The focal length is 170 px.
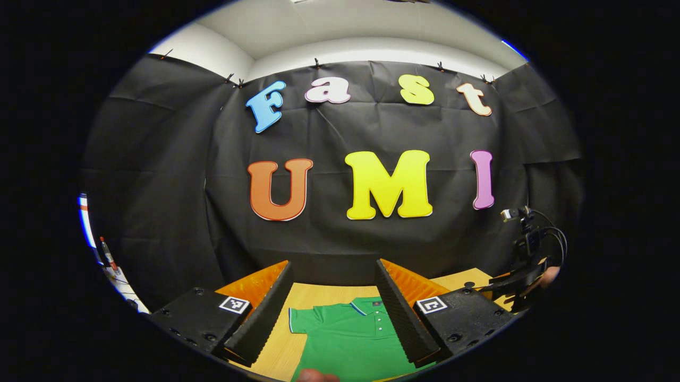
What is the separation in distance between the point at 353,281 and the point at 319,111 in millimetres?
882

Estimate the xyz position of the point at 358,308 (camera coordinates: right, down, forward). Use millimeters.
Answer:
(68, 447, 460)

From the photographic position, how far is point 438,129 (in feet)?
1.996

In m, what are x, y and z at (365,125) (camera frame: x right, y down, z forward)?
(0.115, -0.340, 0.672)

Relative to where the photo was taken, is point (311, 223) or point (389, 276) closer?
point (389, 276)

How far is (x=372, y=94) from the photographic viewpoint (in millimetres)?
682

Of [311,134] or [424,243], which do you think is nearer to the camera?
[424,243]

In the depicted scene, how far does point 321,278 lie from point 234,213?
0.511 meters

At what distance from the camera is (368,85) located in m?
0.686

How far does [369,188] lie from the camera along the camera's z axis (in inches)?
25.07

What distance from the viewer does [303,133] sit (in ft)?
2.360

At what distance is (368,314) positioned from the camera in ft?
1.373

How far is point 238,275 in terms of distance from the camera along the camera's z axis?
0.679m

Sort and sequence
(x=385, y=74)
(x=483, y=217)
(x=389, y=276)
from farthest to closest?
(x=385, y=74)
(x=483, y=217)
(x=389, y=276)

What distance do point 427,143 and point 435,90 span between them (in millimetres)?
395

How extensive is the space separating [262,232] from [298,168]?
0.356 metres

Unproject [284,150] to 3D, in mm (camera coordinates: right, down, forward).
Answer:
(-250, -227, 724)

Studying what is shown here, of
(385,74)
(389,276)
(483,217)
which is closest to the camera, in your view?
(389,276)

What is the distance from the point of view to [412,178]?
61.4 cm

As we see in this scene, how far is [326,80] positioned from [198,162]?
81.8 cm

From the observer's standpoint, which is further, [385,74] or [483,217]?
[385,74]

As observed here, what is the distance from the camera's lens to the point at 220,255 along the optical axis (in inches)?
25.93

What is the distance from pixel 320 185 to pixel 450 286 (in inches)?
29.04
